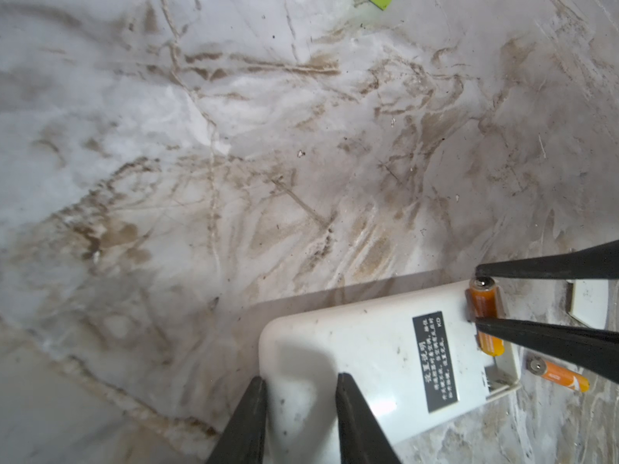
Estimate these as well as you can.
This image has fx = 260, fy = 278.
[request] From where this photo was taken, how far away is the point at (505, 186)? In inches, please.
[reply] about 7.4 inches
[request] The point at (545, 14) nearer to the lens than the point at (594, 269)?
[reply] no
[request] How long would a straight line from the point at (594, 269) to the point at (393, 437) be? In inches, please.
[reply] about 3.6 inches
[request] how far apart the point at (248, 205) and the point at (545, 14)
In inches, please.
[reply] about 13.0 inches
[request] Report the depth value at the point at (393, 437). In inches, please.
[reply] about 4.0 inches
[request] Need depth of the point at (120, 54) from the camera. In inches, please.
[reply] about 4.2 inches
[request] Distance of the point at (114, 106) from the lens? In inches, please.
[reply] about 4.0 inches
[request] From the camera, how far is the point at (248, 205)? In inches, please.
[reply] about 4.5 inches
